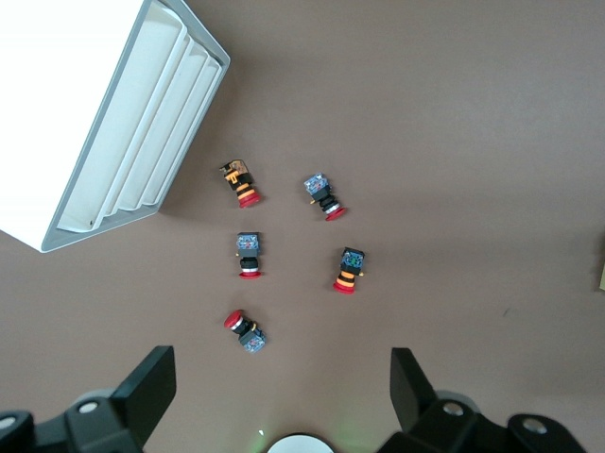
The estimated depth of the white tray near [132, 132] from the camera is 40 cm.
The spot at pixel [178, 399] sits 71 cm from the camera.
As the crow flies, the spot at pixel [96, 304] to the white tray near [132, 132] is 41 cm.
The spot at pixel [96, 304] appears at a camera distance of 67 cm.
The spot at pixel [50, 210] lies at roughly 34 cm from the camera.
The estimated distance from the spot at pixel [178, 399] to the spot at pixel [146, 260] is 28 cm.
